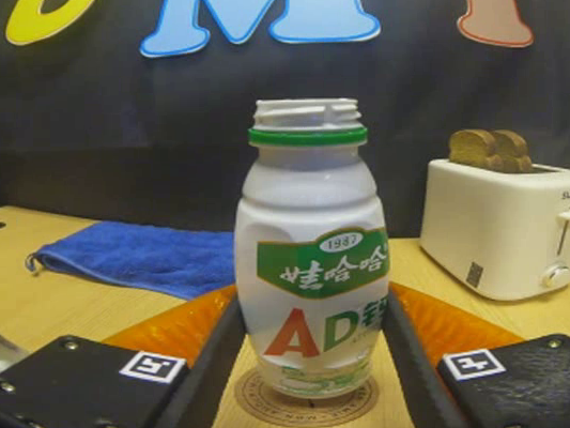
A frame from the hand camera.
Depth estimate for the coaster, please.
Roughly 145 mm
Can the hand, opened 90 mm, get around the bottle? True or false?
True
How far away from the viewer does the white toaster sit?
Roughly 241 mm
